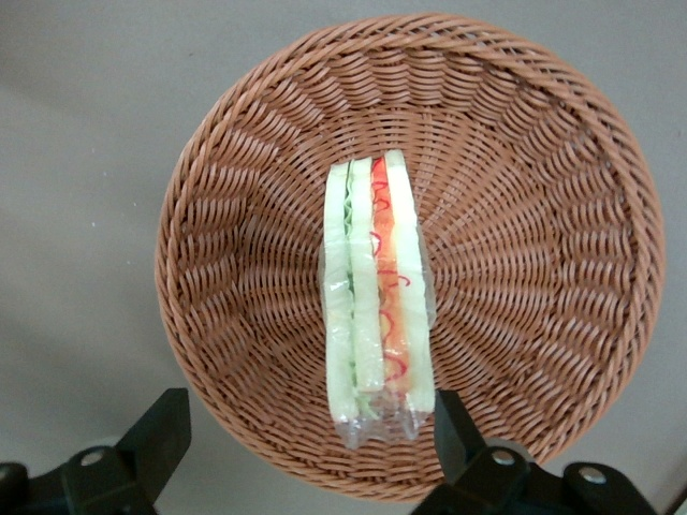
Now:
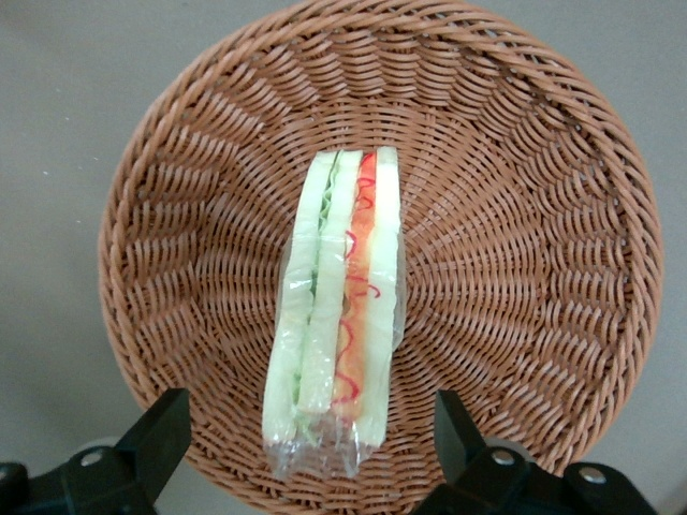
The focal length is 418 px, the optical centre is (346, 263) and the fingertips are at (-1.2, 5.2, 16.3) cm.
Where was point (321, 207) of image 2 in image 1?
[344, 215]
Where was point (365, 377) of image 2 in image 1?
[409, 354]
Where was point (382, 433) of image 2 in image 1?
[432, 400]
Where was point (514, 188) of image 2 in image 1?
[514, 166]
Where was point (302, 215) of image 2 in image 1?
[328, 224]
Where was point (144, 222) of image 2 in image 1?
[190, 253]
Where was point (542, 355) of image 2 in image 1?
[565, 313]
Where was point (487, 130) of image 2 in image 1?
[482, 119]
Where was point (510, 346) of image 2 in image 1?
[534, 310]
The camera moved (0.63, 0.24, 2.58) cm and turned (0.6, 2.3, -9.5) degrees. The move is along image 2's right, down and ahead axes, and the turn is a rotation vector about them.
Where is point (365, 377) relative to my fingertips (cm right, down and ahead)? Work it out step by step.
Same point in image 1: (409, 354)
Lens distortion: small
Corrected for the turn = (409, 354) rotated by (-0.6, -2.3, 9.5) degrees = (376, 366)
Disparity in x = 376 - 365 = 11 px
Pixels from centre = 376 - 346 = 30 px
Depth = (focal length * move right - pixels from centre * move ahead) / disparity = (418 * 0.63 - 30 * 2.58) / 11 = (263.34 - 77.4) / 11 = 185.94 / 11 = 16.9 cm
Right of the camera = (x - centre x) * depth / focal length = (365 - 346) * 16.9 / 418 = 0.8 cm
Down from the camera = (y - centre y) * depth / focal length = (377 - 263) * 16.9 / 418 = 4.6 cm
Offset = (right, down, depth) - fingertips = (0.8, 4.6, 16.9) - (-1.2, 5.2, 16.3) = (2.0, -0.6, 0.6) cm
Between the fingers? maybe
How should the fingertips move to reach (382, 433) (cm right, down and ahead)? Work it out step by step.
Same point in image 1: (432, 400)
Lens distortion: small
Corrected for the turn = (432, 400) rotated by (-0.6, -2.3, 9.5) degrees = (391, 415)
Disparity in y = 415 - 433 = -18 px
Pixels from centre = 415 - 263 = 152 px
Depth = (focal length * move down - pixels from centre * move ahead) / disparity = (418 * 0.24 - 152 * 2.58) / (-18) = (100.32 - 392.16) / (-18) = -291.84 / (-18) = 16.2 cm
Right of the camera = (x - centre x) * depth / focal length = (382 - 346) * 16.2 / 418 = 1.4 cm
Down from the camera = (y - centre y) * depth / focal length = (433 - 263) * 16.2 / 418 = 6.6 cm
Offset = (right, down, depth) - fingertips = (1.4, 6.6, 16.2) - (-1.2, 5.2, 16.3) = (2.6, 1.4, -0.1) cm
Between the fingers? maybe
